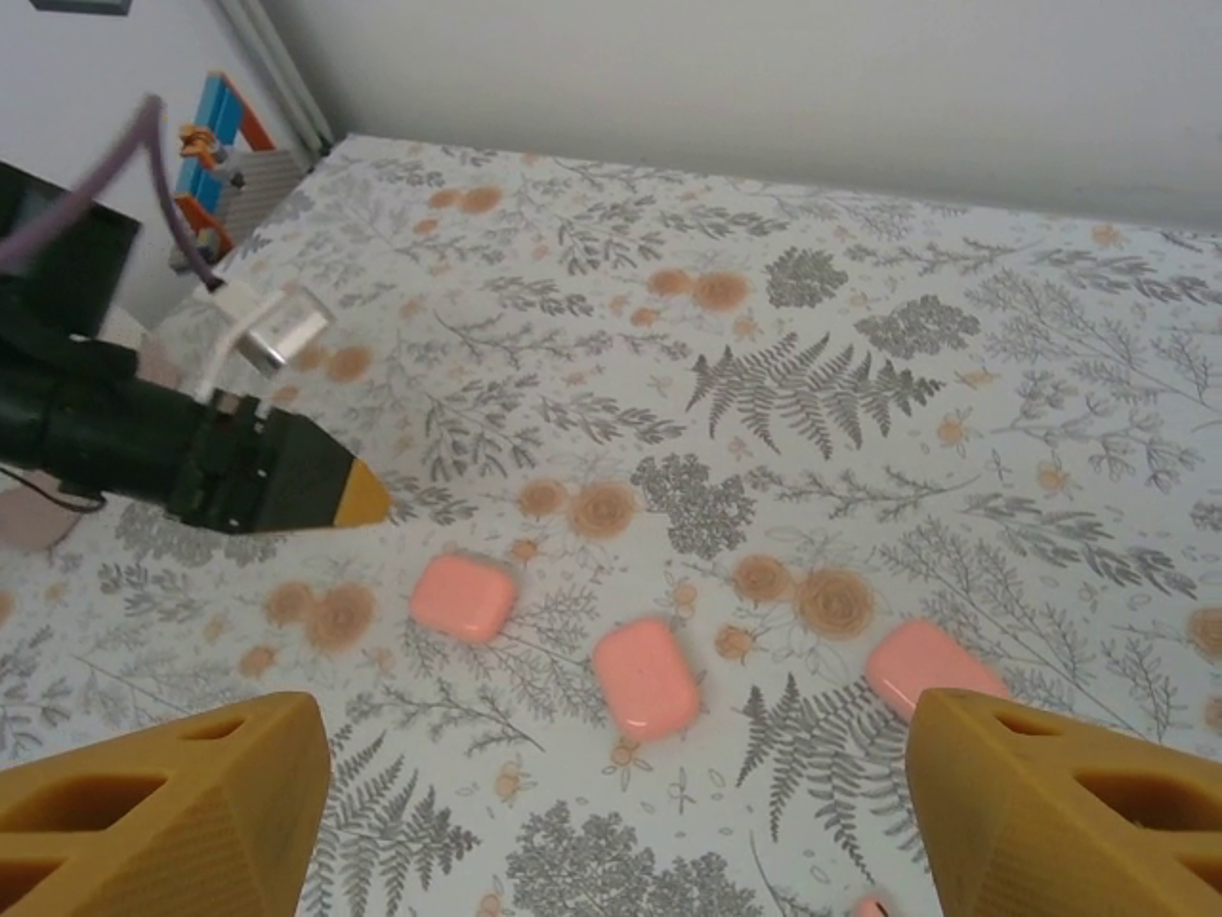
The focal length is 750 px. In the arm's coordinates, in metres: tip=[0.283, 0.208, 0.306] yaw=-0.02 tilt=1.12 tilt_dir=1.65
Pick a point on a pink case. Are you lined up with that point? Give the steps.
Pink case: pixel (919, 658)
Going straight down, the gripper lands: below the image
Error right in the image ≈ 0.086 m
Error up in the image ≈ 0.107 m
Image right, in the arm's axes = (cos(yaw), sin(yaw)) = (cos(-0.02), sin(-0.02)) = (1.000, -0.020)
Image up, in the arm's axes = (-sin(yaw), cos(yaw)) = (0.020, 1.000)
Move = error right × image right + error up × image up = 0.086 × (1.000, -0.020) + 0.107 × (0.020, 1.000) = (0.088, 0.105) m
New position = tip + move = (0.283, 0.208) + (0.088, 0.105) = (0.371, 0.313) m
Length of the move = √(0.088² + 0.105²) = 0.137 m
Lined up (within 0.02 m)? 0.137 ≥ 0.02, so no
